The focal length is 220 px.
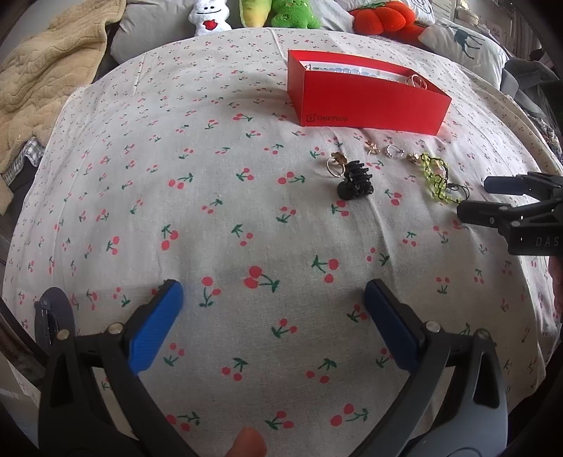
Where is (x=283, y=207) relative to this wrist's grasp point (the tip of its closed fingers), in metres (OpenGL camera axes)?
(0.007, 0.043, -0.003)

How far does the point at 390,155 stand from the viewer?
16.7 cm

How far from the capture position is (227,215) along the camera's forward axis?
0.132 meters

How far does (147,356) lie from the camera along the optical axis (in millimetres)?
61

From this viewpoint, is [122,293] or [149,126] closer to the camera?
[122,293]

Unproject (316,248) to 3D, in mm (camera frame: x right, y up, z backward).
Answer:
(24, -15, -116)

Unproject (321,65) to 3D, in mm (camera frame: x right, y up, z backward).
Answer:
(57, 182, -199)

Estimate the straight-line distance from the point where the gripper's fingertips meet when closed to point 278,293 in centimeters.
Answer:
2.8

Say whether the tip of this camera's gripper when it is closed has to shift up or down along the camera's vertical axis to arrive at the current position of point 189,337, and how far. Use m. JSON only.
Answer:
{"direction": "down", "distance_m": 0.023}

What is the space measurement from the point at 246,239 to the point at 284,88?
212mm

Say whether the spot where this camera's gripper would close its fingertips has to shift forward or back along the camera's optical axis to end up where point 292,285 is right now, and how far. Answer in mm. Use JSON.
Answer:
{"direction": "back", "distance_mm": 26}

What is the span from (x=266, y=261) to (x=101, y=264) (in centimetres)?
11.7

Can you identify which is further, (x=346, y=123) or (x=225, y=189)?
(x=346, y=123)

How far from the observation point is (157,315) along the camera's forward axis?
0.076m

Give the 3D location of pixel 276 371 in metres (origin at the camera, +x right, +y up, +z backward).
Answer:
(0.002, -0.067, -0.080)

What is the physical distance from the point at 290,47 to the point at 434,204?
39.7cm

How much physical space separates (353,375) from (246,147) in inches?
6.57

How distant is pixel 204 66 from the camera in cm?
30.5

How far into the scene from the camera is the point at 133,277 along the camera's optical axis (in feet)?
0.358

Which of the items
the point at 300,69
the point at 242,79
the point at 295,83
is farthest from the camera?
the point at 242,79

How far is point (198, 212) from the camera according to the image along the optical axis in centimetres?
13.3

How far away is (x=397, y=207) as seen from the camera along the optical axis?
5.15 inches

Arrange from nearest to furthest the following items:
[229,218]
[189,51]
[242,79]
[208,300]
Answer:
[208,300], [229,218], [242,79], [189,51]

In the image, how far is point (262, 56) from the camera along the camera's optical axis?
0.317 metres

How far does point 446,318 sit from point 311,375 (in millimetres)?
81

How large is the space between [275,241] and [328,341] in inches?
2.40

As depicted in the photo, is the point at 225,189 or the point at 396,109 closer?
the point at 225,189
